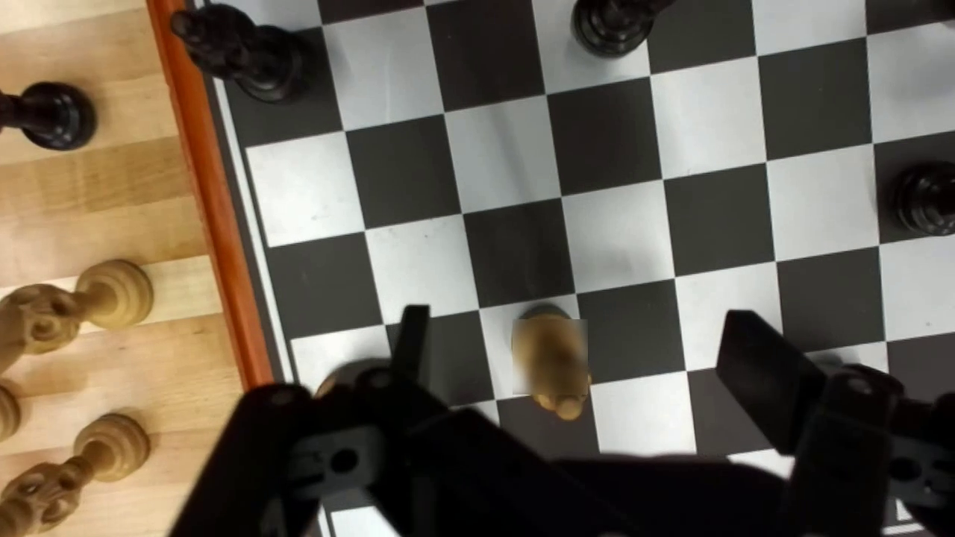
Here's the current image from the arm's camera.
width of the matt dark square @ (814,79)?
My estimate is 3.9 cm.
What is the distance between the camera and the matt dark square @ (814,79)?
About 20.6 cm from the camera.
